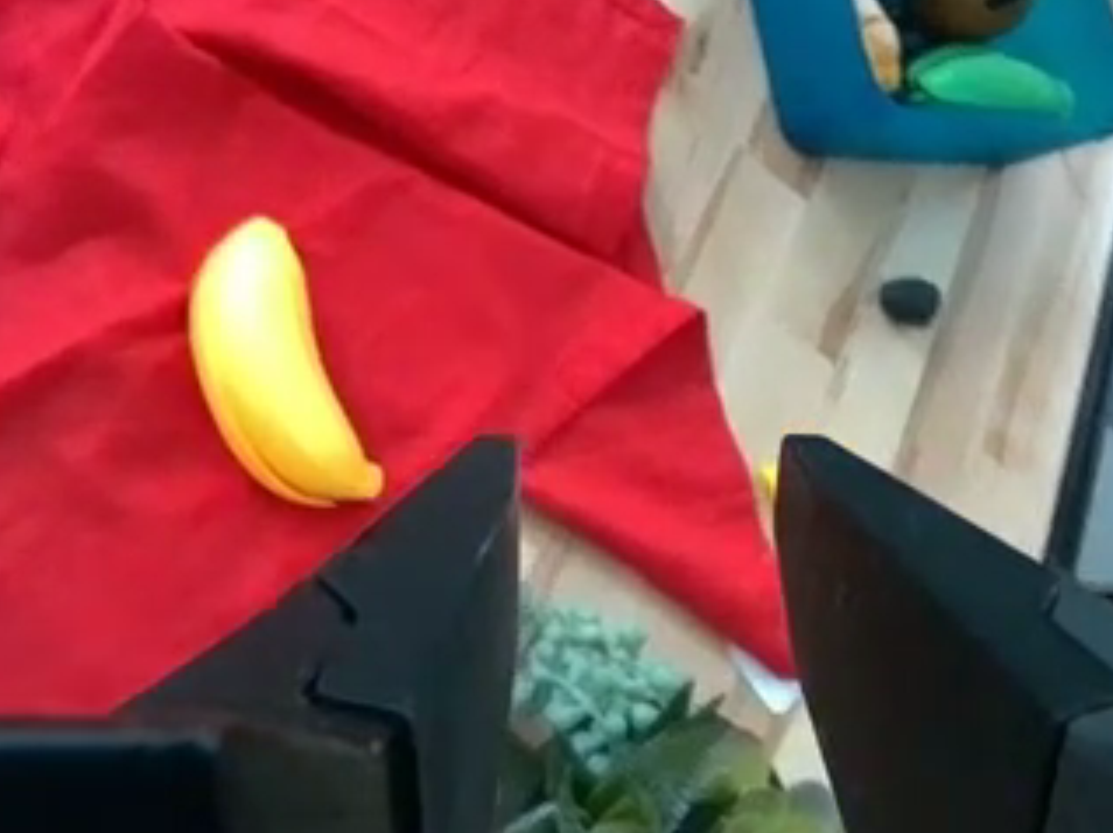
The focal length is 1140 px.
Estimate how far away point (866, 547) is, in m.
0.083
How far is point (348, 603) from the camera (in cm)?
7.1
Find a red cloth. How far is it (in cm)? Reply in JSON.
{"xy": [22, 1], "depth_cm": 36.5}
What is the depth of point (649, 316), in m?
0.448
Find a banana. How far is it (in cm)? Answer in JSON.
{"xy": [271, 404], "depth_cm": 34.7}
